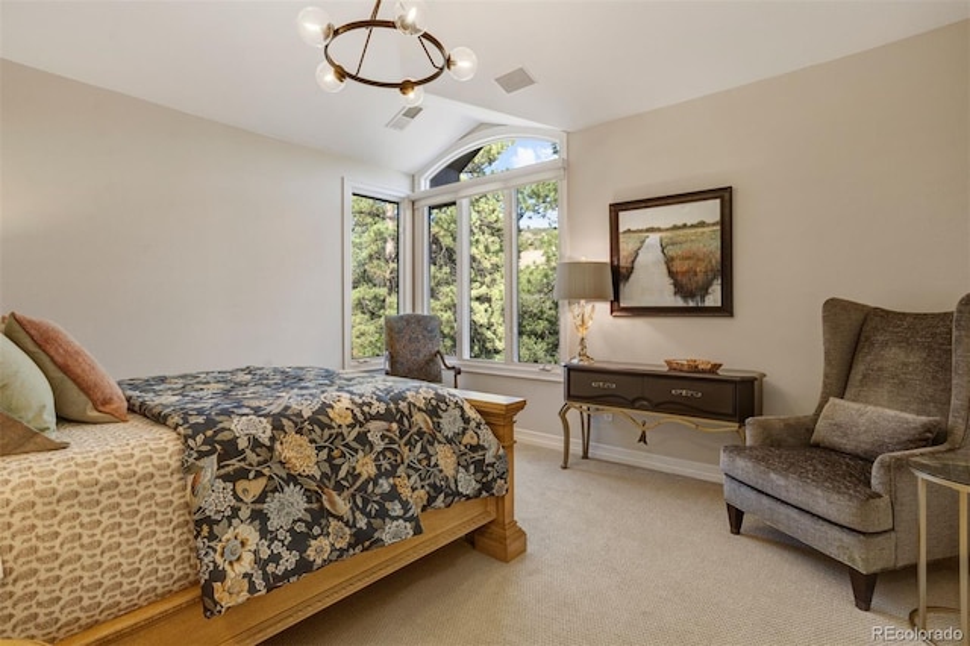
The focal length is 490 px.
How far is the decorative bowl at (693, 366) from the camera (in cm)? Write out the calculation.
Edges: (664, 363), (722, 366)
True span ~ 37.1 cm
Span in pixels = sqrt((722 - 664)**2 + (366 - 363)**2) = 58 px
Distance = focal length * true span / span in pixels = 490 * 37.1 / 58 = 313.4 cm
